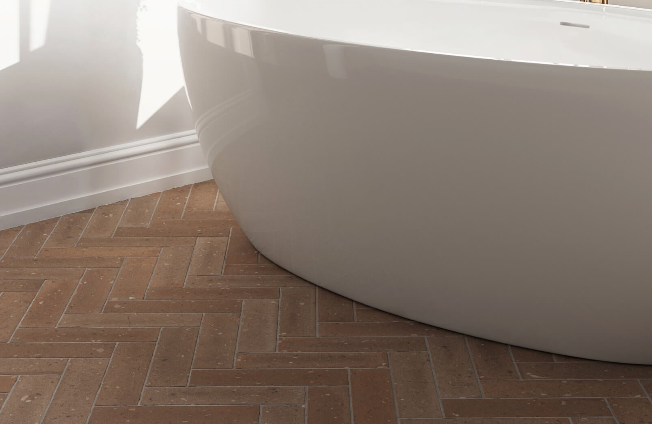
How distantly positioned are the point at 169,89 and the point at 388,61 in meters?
1.38

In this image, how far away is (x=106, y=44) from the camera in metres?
2.46

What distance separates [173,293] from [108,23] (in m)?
1.00

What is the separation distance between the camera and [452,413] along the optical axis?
58.2 inches

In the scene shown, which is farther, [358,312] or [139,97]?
[139,97]

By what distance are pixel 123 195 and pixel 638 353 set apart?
1.72 metres

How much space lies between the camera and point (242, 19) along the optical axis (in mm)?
2400

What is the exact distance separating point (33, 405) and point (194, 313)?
0.45 meters

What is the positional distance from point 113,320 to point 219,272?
336 mm

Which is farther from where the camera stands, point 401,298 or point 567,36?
point 567,36

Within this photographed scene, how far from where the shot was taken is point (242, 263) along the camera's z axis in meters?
2.11

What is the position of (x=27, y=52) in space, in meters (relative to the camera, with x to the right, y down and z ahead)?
(-0.90, -0.48, 2.29)

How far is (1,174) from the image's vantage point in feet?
7.64

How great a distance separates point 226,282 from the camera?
2007 mm

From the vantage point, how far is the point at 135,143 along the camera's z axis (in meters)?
2.63

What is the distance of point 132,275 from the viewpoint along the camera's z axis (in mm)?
2051

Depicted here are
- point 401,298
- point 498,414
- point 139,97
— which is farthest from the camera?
point 139,97

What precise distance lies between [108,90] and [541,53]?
139 centimetres

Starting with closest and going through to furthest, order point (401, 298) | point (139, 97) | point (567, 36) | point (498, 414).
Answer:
point (498, 414) → point (401, 298) → point (567, 36) → point (139, 97)

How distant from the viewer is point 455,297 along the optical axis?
1.68 m

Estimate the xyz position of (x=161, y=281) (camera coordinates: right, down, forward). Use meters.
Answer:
(-0.43, 0.18, 2.02)

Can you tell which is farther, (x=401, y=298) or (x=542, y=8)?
(x=542, y=8)

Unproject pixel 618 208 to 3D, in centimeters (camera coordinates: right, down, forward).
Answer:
(53, -1, 138)
